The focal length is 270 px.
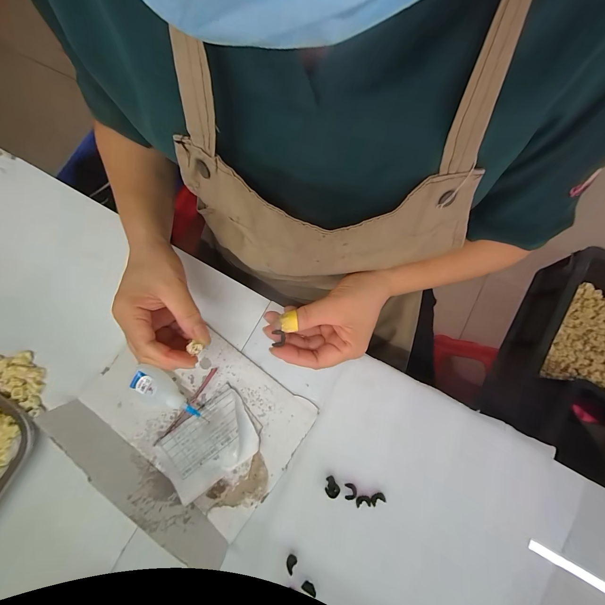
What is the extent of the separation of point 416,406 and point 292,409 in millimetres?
140

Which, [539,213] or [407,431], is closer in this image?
[539,213]

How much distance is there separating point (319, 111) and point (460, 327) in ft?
3.729

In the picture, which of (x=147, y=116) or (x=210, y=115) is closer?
(x=210, y=115)

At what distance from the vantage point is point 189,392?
1.039 ft

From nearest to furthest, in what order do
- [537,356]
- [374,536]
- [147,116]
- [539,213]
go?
[147,116] → [539,213] → [374,536] → [537,356]

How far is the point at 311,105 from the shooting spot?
169 millimetres

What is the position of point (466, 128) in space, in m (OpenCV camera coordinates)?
(0.101, -0.107, 0.167)

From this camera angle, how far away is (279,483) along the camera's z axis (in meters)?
0.302

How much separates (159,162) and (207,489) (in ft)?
1.234

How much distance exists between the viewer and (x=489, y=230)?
263 mm

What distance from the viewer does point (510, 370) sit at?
1.741 ft

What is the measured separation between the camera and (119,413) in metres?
0.312

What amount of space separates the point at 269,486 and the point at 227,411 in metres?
0.095

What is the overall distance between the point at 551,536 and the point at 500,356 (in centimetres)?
37.4

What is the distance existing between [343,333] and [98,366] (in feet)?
0.971

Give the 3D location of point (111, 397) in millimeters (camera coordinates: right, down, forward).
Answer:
(-221, 110, 314)

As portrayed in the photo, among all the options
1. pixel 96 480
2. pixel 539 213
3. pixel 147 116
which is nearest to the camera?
pixel 147 116

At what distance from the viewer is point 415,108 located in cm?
16.2

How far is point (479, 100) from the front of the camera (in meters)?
0.155

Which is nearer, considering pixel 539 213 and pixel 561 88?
pixel 561 88

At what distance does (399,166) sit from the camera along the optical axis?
0.620 ft

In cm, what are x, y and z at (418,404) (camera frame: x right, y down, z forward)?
(13.1, 11.4, 30.6)
